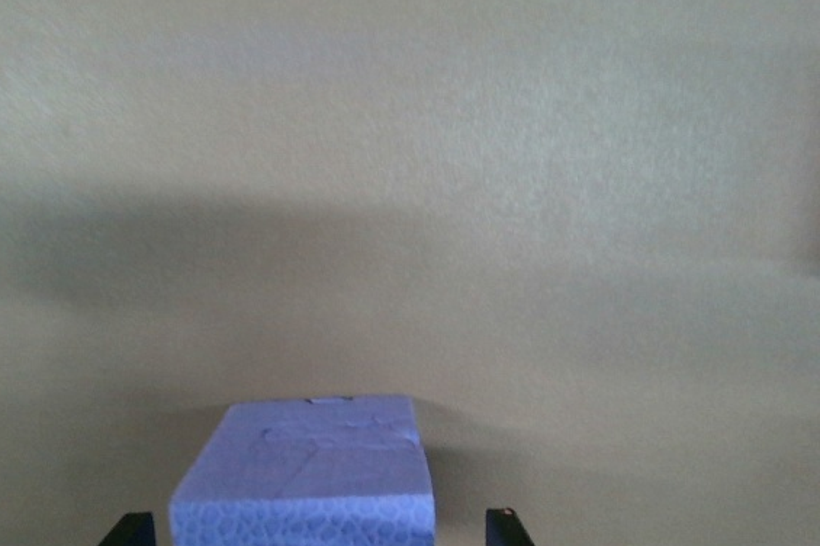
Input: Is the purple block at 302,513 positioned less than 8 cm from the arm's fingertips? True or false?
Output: True.
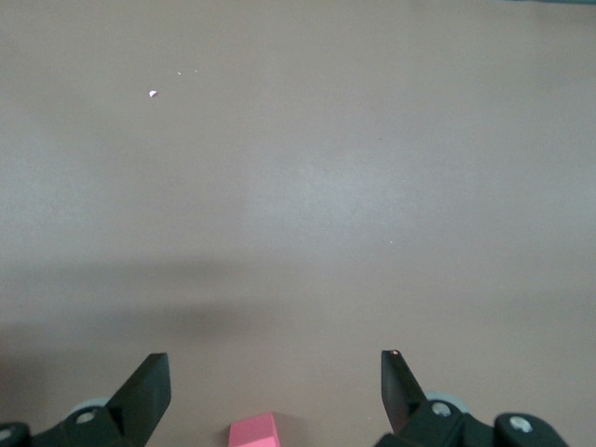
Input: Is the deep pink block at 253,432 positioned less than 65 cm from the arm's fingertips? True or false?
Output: True.
